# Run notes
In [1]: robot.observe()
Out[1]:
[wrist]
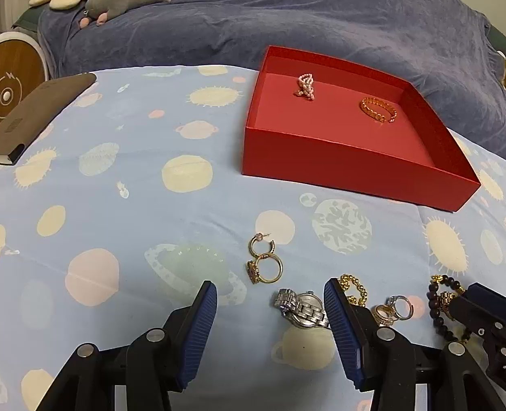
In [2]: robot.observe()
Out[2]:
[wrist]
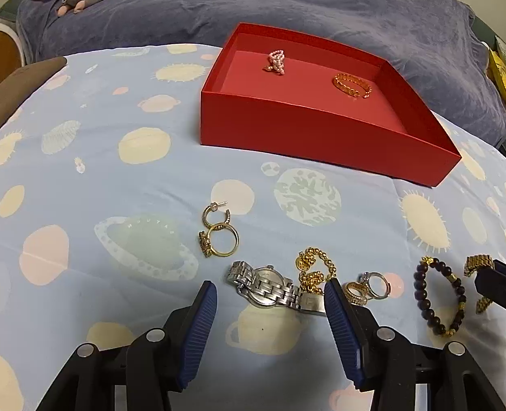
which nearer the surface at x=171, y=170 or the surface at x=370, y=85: surface at x=171, y=170
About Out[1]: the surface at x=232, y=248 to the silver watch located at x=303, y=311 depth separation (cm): 2.7
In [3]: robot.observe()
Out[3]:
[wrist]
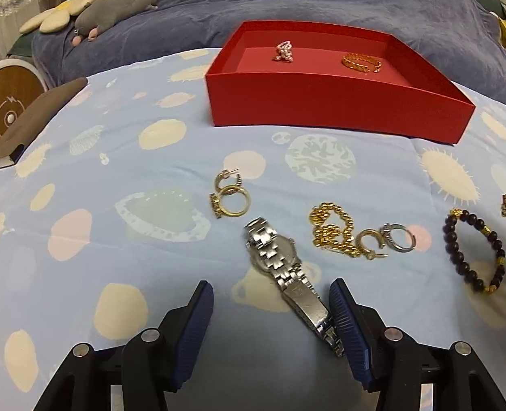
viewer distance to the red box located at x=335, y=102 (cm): 17.8
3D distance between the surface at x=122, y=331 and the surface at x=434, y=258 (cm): 18.6
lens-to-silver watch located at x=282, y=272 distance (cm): 12.2
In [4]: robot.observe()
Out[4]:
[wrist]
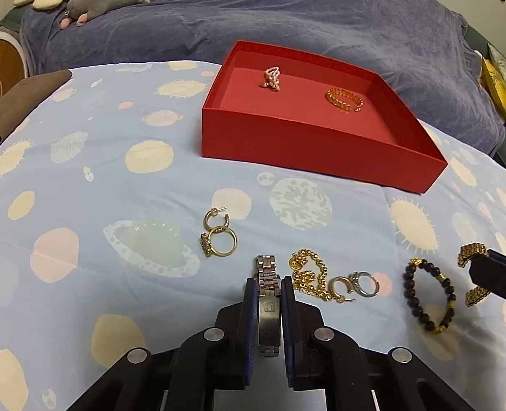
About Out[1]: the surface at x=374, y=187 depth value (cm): 20.6
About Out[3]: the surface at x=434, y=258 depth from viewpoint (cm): 12.1
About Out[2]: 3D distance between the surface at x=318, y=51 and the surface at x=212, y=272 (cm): 35.5
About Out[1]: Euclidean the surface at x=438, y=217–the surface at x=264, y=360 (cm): 22.0
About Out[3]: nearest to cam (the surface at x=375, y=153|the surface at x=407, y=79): surface at x=375, y=153
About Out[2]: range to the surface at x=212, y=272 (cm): 13.8
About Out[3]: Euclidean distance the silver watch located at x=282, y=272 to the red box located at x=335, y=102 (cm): 13.7
